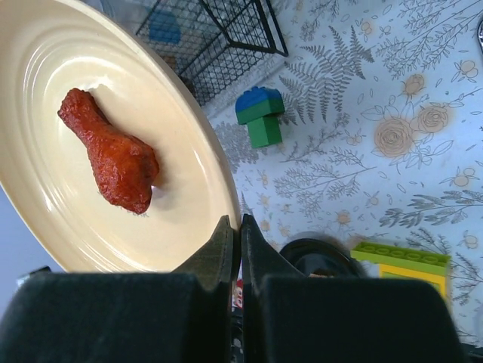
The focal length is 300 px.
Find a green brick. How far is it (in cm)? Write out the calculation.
Location: (272, 106)
Edge pixels: (237, 117), (283, 103)
Size in the image = √((283 − 237)² + (117 − 103)²) = 48 px
Physical size ≈ 6.9 cm
Depth = focal length × physical size / size in the image = 300 × 6.9 / 48 = 43.1 cm
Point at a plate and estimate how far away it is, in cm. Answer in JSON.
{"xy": [59, 45], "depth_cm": 14.9}
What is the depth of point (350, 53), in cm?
33.6
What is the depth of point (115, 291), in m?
0.033
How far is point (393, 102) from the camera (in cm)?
31.5
